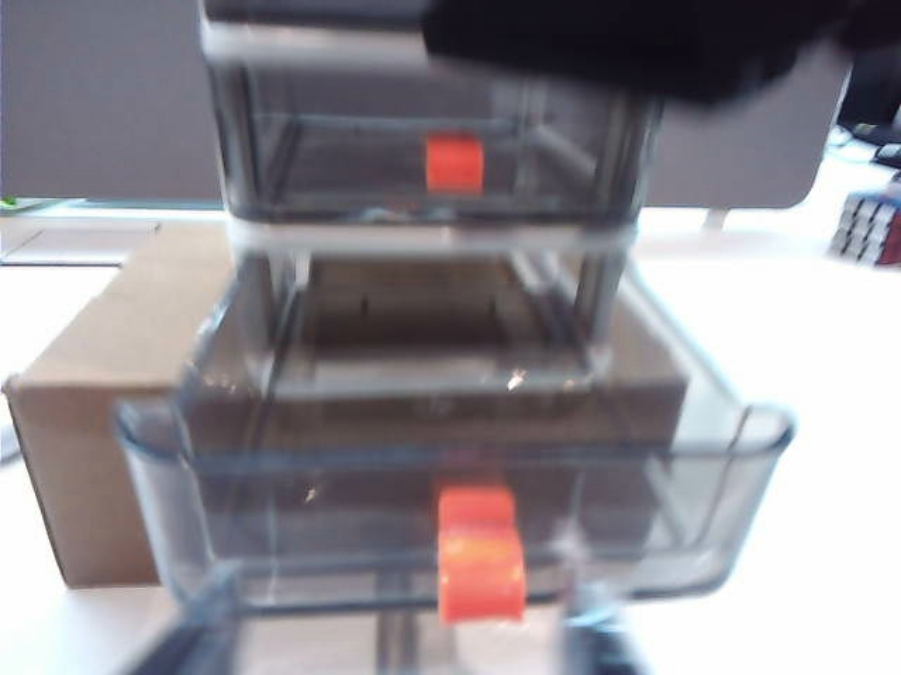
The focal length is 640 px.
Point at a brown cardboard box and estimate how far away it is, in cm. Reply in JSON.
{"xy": [83, 409], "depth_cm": 21.1}
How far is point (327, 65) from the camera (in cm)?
17.6
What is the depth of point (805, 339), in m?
0.492
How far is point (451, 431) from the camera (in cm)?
23.5
